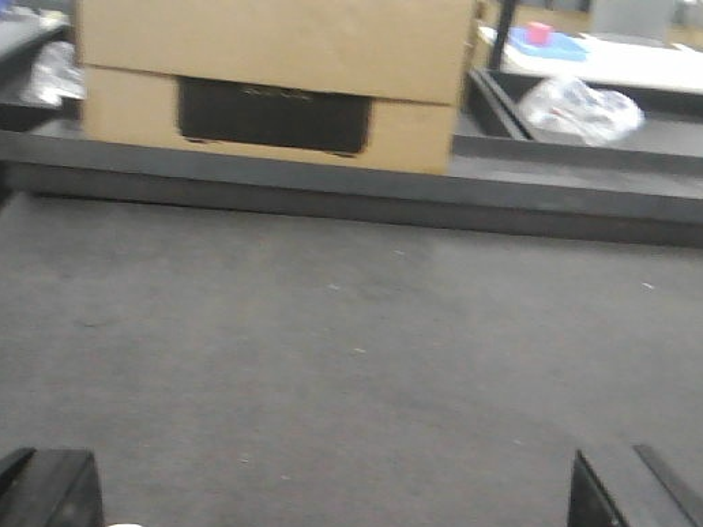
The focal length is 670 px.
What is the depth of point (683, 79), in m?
1.911
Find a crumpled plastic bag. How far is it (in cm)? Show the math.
Position in the image: (578, 108)
Edges: (517, 104), (644, 118)
Apparent size = sqrt((644 - 517)^2 + (118 - 104)^2) = 128 px
Real size ≈ 27.5 cm
Depth = focal length * real size / apparent size = 670 * 27.5 / 128 = 143.9 cm
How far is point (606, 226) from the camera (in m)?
0.907
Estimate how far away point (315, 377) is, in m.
0.620
